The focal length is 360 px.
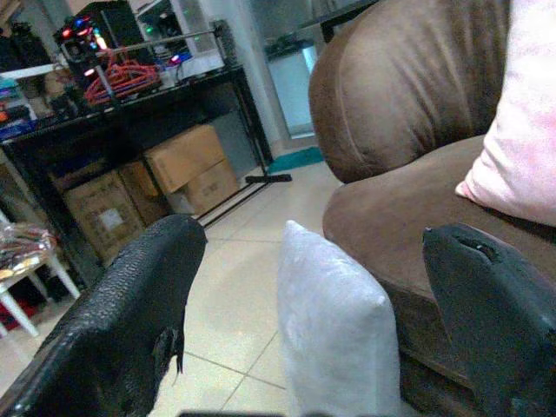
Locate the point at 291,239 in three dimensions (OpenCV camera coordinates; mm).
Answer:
(13, 51, 563)

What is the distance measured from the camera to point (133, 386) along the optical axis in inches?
2.59

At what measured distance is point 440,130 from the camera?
0.751m

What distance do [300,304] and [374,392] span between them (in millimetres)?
133

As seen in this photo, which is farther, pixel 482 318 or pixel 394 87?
pixel 394 87

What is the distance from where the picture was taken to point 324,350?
0.424 metres

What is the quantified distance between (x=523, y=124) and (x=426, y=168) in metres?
0.225

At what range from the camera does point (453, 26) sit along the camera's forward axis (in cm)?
71.8

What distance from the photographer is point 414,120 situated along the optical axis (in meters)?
0.724

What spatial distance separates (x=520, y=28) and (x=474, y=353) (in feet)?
1.560

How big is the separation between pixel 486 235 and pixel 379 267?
405 mm

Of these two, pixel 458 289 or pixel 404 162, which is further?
pixel 404 162

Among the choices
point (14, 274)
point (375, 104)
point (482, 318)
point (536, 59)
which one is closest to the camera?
point (482, 318)

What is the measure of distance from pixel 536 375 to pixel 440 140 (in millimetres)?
772

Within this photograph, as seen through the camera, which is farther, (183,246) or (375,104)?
(375,104)

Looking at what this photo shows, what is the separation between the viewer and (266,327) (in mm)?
989

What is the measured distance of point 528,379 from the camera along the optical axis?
6.3 centimetres

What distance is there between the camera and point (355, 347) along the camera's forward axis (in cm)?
40.1

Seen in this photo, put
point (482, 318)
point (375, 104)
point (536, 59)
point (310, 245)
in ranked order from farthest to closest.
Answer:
point (375, 104)
point (310, 245)
point (536, 59)
point (482, 318)

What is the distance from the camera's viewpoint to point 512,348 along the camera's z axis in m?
0.067

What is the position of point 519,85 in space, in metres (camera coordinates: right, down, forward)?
(0.268, -0.138, 0.399)

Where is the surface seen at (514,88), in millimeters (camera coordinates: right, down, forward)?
(266, -137, 406)

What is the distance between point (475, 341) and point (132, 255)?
0.075m
